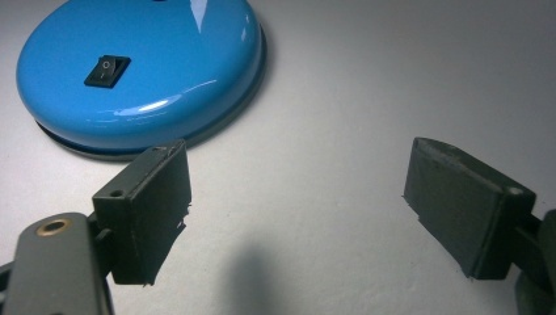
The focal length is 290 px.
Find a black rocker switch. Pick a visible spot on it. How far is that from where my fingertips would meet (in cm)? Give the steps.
Where the fingertips would meet: at (300, 173), depth ≈ 11.2 cm
Black rocker switch: at (106, 71), depth ≈ 14.2 cm
Forward = object depth - fingertip depth = 14.2 - 11.2 = 3.0 cm
Right of the fingertips ≈ -9.4 cm
Down from the fingertips ≈ -5.0 cm
Distance = √(forward² + right² + down²) = √(3.0² + (-9.4)² + (-5.0)²) = 11.1 cm
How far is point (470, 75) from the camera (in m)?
0.167
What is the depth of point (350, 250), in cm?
11.8
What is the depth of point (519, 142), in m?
0.142
